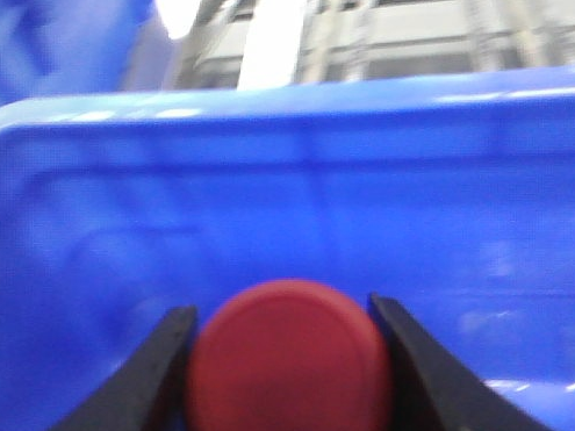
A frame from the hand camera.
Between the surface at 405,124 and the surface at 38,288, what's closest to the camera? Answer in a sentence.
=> Between the surface at 405,124 and the surface at 38,288, the lens is nearest to the surface at 405,124.
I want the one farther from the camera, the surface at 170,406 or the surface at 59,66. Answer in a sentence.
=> Looking at the surface at 170,406 and the surface at 59,66, the one further back is the surface at 59,66.
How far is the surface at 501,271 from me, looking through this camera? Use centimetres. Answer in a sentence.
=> From the viewpoint of this photo, the surface at 501,271 is 27.7 cm away.
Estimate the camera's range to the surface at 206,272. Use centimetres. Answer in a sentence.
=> The scene depth at the surface at 206,272 is 31.0 cm.
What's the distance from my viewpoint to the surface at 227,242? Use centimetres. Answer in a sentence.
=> In camera coordinates, the surface at 227,242 has a depth of 28.0 cm.
